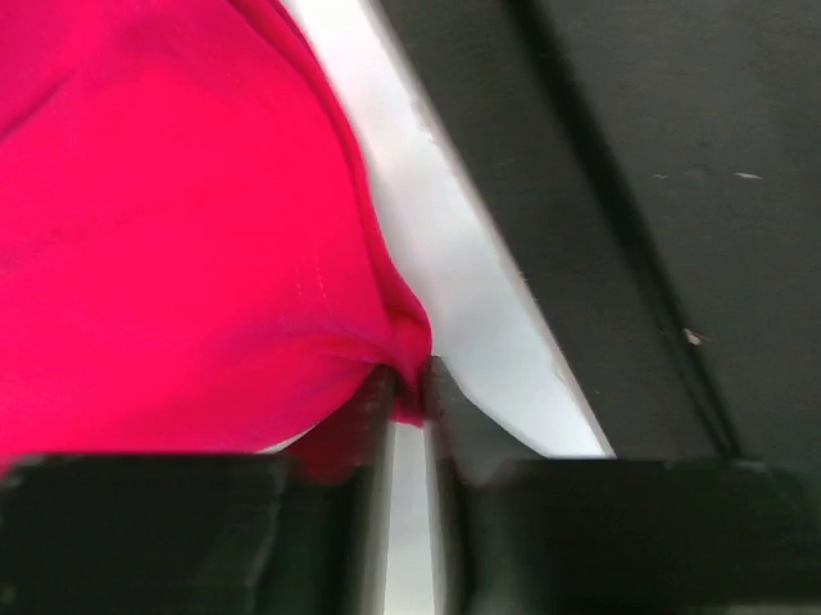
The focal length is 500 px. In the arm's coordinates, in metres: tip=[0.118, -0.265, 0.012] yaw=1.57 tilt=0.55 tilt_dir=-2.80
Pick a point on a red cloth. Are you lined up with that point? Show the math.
Red cloth: pixel (203, 294)
Going straight down, the gripper lands at: (408, 371)
Error right in the image ≈ -0.060 m
Error up in the image ≈ 0.023 m
Image right, in the arm's axes = (cos(yaw), sin(yaw)) = (cos(1.57), sin(1.57)) = (0.001, 1.000)
Image up, in the arm's axes = (-sin(yaw), cos(yaw)) = (-1.000, 0.001)
Move = error right × image right + error up × image up = -0.060 × (0.001, 1.000) + 0.023 × (-1.000, 0.001) = (-0.023, -0.060) m
New position = tip + move = (0.118, -0.265) + (-0.023, -0.060) = (0.095, -0.325) m
Length of the move = √((-0.023)² + (-0.060)²) = 0.064 m
Lined up (within 0.02 m)? 0.064 ≥ 0.02, so no
